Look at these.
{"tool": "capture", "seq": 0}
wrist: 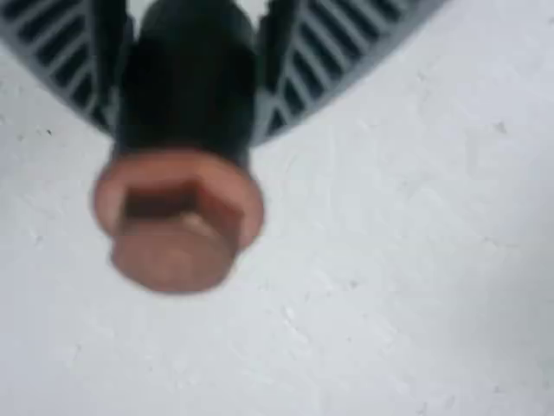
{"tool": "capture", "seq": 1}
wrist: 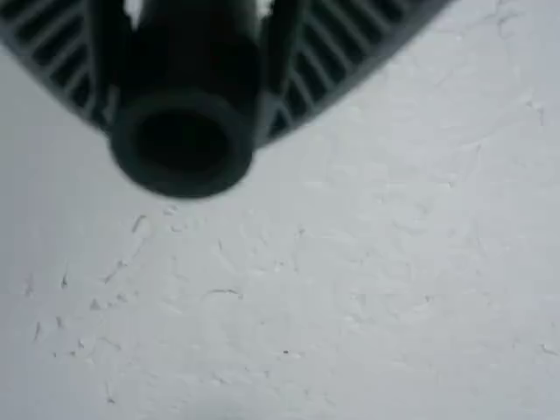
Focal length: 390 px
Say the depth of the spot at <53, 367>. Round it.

About 25 cm.

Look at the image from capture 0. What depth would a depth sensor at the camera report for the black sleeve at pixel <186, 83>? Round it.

About 6 cm.

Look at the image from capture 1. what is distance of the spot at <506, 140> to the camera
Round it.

About 22 cm.

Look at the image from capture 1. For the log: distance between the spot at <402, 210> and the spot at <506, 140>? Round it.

About 7 cm.

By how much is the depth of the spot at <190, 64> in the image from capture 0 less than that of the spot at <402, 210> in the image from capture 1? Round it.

17 cm.

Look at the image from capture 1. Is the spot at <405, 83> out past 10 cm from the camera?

Yes.

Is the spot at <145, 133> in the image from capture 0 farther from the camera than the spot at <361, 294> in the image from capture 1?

No.

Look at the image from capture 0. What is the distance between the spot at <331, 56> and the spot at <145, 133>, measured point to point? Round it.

About 3 cm.

